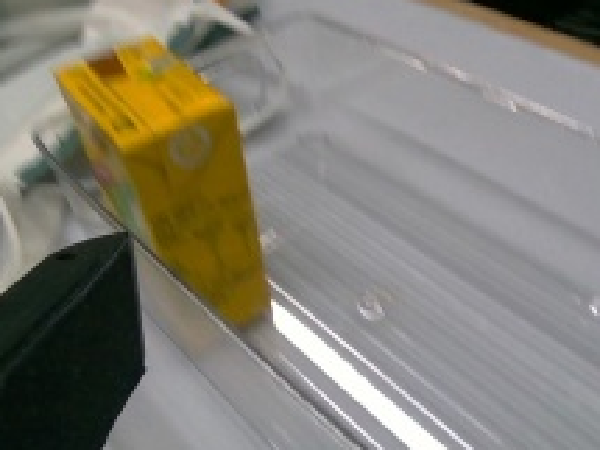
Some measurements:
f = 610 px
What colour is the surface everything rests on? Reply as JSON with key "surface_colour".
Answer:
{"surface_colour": "light grey"}
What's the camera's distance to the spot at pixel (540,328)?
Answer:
Depth: 26.6 centimeters.
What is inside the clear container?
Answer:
A yellow carton
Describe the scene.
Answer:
A yellow carton stands upright at one side of a clear plastic container on a pale surface. Some blurry white and teal items lie behind it, and a dark gripper part shows at the lower left. The picture is slightly blurred.
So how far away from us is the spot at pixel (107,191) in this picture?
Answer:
24.2 centimeters, roughly.
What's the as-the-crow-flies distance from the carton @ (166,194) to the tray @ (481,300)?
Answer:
~15.6 centimeters
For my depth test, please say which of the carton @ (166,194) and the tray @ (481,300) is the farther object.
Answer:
The tray, by depth.
